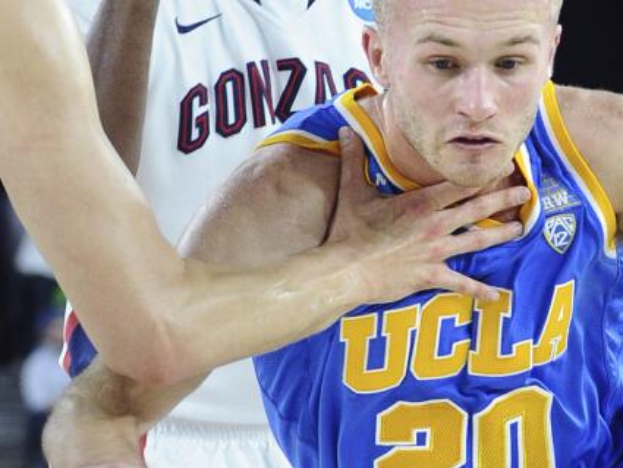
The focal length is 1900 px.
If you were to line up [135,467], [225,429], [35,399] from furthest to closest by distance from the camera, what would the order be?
[35,399] > [225,429] > [135,467]

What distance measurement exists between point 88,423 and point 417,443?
25.8 inches

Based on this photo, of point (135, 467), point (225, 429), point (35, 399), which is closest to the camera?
point (135, 467)

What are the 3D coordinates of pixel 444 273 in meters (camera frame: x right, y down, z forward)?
(0.24, 0.07, 3.40)

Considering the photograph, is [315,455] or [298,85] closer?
[315,455]

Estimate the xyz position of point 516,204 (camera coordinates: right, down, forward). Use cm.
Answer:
(38, -5, 354)

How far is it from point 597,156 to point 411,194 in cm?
37

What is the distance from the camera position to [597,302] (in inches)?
141

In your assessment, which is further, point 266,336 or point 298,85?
point 298,85

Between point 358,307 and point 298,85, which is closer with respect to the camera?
point 358,307

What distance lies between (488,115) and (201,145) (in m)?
1.14

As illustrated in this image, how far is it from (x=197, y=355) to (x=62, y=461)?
0.95 ft

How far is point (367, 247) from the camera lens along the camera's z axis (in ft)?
11.1

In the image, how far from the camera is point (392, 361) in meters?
3.54

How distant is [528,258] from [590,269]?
13 centimetres

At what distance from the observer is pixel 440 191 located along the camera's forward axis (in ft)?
11.5

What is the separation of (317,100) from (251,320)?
1.43 meters

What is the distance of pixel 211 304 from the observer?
307 centimetres

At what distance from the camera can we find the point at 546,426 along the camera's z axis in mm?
3502

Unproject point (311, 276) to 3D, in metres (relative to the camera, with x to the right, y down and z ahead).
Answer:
(0.00, 0.07, 3.24)

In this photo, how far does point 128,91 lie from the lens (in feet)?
13.4

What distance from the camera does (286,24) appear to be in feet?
14.8

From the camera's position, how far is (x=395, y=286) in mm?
3366
